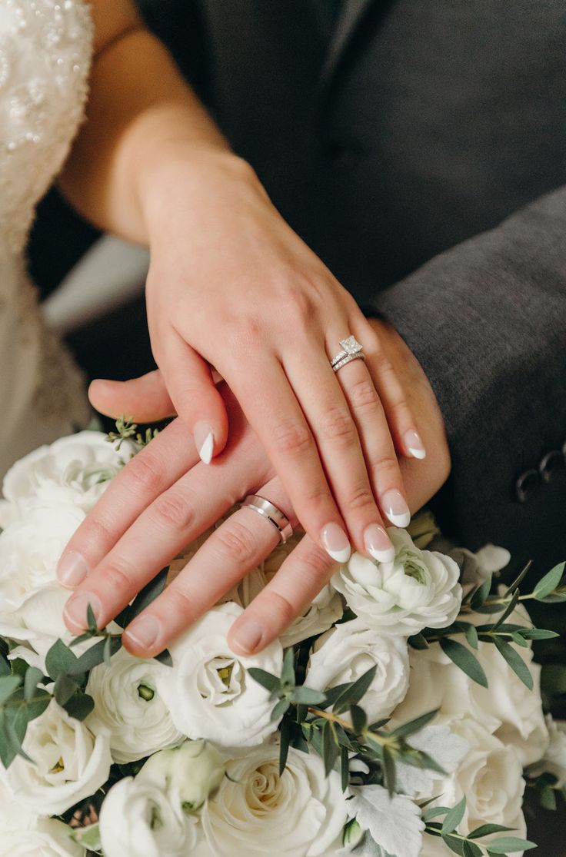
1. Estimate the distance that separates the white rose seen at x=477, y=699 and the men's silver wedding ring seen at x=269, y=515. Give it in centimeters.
Best guess: 10.6 cm.
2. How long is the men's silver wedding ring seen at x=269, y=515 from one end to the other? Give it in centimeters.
It comes to about 2.4 cm.
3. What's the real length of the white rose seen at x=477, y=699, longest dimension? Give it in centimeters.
5.1 cm.
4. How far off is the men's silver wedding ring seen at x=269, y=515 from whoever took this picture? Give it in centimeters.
38.8 cm or so.
